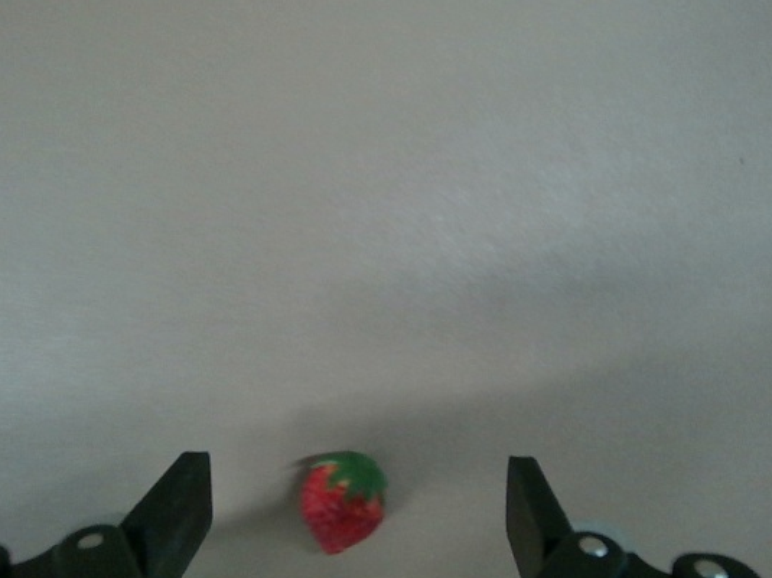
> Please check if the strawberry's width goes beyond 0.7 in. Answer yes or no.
Yes.
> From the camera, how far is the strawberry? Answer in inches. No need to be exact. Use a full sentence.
The distance from the camera to the strawberry is 8 in.
